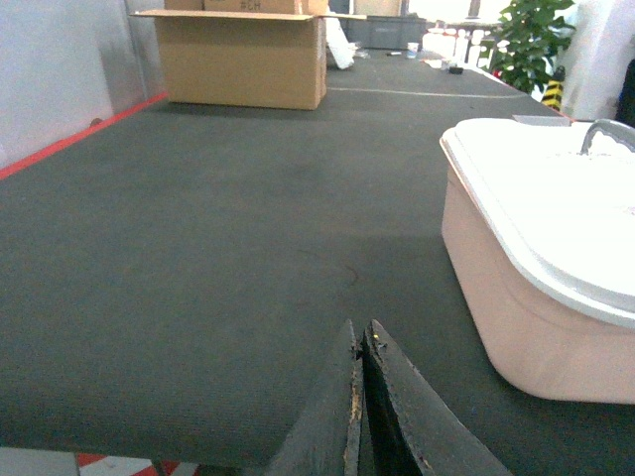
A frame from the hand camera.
- How far from the dark grey table mat located at [219, 258] is the point at [189, 216]? (in inches) Format: JSON
- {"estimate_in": 5.2}
- What's the distance to the dark grey table mat located at [219, 258] from the camera position? (in inches) Format: JSON
- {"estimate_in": 20.1}
- camera to the point at [273, 308] distance pls
(in inches) Format: JSON
- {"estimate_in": 17.0}
- Could you estimate how far the point at [291, 271] is from the camera? (in inches) Format: JSON
- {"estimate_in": 19.3}
- Any idea how far the point at [376, 174] is from the point at [273, 308]? (in inches) Format: JSON
- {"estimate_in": 17.0}
- Need depth of the point at [342, 219] from the camera. (in inches) Format: JSON
- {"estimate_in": 24.0}
- How far into the scene is the point at [376, 174], counting from the camera? (in inches) Format: JSON
- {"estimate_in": 30.6}
